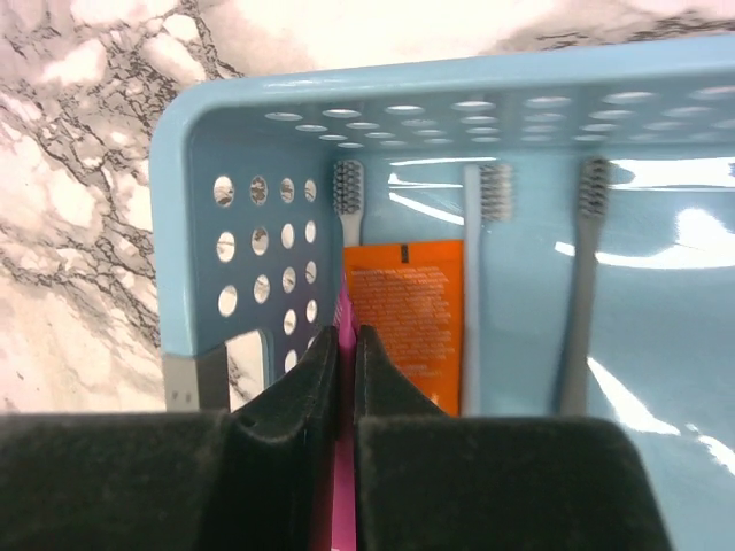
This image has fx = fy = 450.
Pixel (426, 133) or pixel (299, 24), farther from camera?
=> pixel (299, 24)
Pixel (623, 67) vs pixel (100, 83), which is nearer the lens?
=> pixel (623, 67)
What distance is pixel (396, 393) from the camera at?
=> 0.09 m
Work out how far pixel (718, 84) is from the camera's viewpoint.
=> 0.08 m
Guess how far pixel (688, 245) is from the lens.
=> 0.15 m
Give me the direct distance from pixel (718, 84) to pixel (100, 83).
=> 0.23 m
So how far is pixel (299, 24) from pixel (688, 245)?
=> 0.16 m
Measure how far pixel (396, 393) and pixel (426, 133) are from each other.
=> 0.08 m
